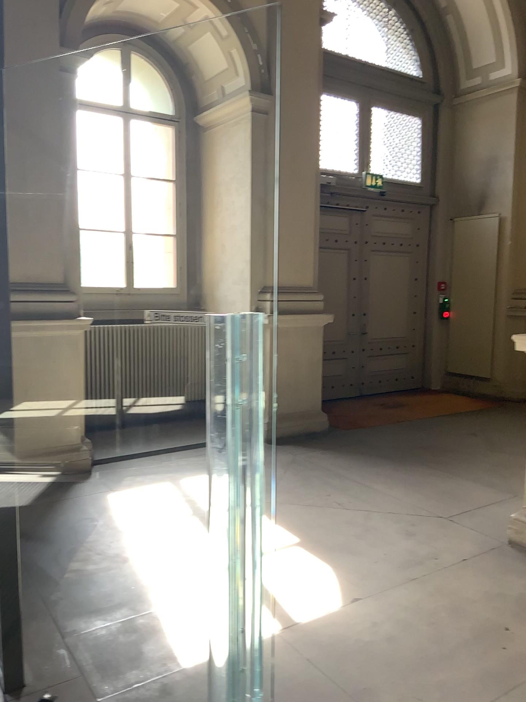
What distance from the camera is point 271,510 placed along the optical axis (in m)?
4.12

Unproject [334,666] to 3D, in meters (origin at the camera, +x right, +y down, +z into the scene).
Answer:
(0.30, 1.36, 2.46)

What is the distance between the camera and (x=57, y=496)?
4293 millimetres

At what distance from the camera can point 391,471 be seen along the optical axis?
4992 millimetres

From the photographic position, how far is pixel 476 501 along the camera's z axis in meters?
4.34

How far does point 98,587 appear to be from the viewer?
3078 mm

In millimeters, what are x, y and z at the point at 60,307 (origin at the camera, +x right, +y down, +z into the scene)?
(-1623, -291, 4699)

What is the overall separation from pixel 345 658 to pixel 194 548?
4.20 ft

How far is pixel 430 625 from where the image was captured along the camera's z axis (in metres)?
2.76

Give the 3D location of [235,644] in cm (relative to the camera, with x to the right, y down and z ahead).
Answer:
(-7, 82, 160)

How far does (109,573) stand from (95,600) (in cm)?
27

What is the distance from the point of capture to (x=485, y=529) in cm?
387

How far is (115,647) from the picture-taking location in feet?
8.43

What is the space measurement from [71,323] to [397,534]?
297 cm

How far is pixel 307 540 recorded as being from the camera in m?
3.66

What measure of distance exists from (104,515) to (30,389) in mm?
1369
